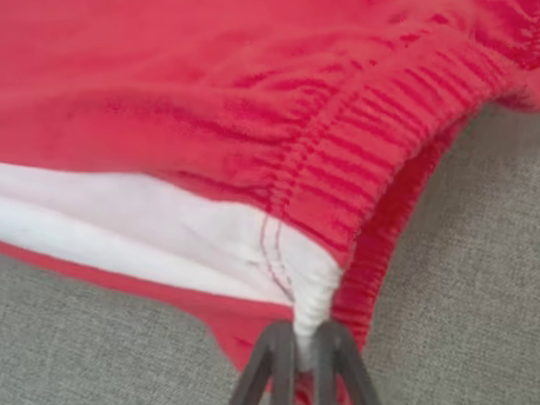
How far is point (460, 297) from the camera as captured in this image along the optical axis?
144 millimetres

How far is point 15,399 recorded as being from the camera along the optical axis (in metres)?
0.176

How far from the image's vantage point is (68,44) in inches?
8.17

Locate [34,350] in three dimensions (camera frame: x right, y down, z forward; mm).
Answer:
(-72, 45, 179)

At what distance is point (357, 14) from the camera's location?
0.565 feet

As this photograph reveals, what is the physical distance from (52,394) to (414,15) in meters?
0.149

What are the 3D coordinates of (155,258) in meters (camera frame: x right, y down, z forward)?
(-0.026, 0.013, 0.137)

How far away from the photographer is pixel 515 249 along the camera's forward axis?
14.4 centimetres

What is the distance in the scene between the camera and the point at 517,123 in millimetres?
159

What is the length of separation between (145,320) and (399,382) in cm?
7.5

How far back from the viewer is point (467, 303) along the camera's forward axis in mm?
142

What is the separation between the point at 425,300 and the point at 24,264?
0.128 meters

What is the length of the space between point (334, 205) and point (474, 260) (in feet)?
0.182

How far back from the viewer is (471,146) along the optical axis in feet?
0.525

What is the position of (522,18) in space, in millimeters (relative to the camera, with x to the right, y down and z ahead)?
(69, -51, 160)

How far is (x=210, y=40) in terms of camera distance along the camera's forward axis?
0.181m
